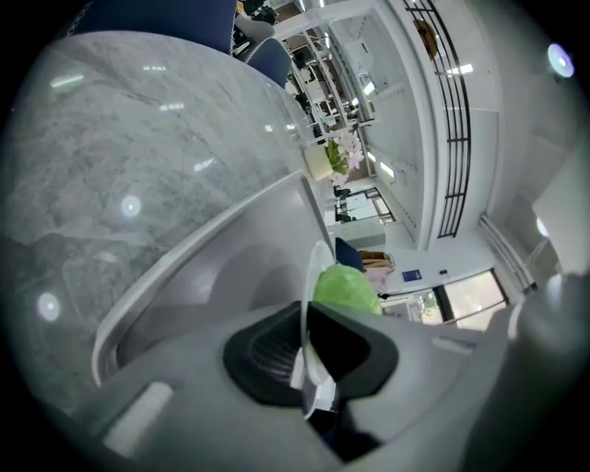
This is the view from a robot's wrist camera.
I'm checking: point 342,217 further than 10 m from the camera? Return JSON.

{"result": false}

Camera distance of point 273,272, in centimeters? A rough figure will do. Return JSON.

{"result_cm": 17}

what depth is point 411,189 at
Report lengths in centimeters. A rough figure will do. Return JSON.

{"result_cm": 289}

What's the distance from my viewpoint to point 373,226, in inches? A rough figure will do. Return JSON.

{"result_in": 160}

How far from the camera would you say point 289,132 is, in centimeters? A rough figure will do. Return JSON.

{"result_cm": 38}

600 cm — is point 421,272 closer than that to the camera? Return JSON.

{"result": true}

